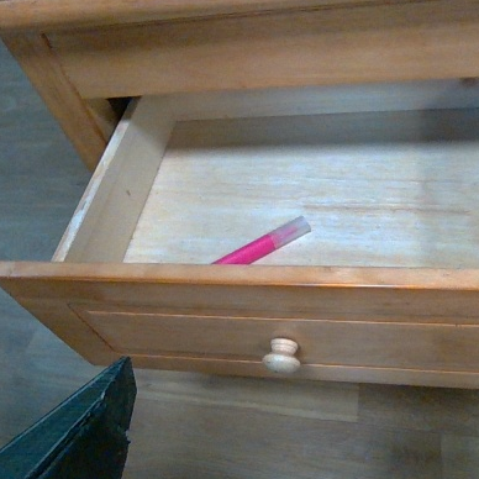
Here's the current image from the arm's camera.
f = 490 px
If the fingertips moved straight toward the drawer near 311,282 and could travel 40 centimetres, would they reach it? Return a boolean.

True

Judging by depth from the camera, is the pink marker near 259,246 closer or farther than the drawer near 311,282?

Farther

In which horizontal direction in the image should the gripper be moved to line up with the pink marker near 259,246?

Left

